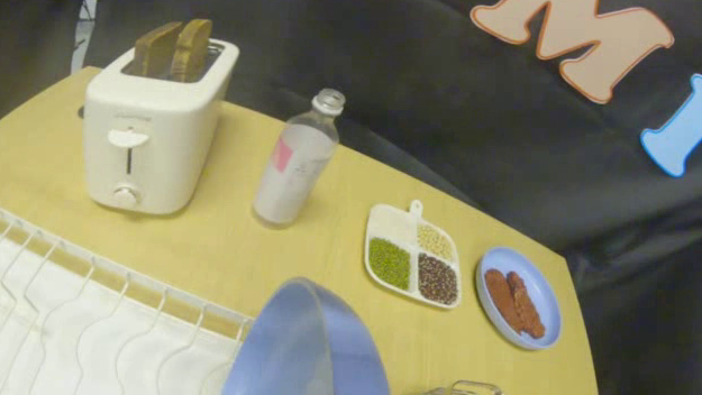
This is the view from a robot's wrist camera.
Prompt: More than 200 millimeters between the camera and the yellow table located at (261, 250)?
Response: yep

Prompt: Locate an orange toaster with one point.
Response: not in frame

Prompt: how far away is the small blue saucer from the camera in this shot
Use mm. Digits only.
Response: 542

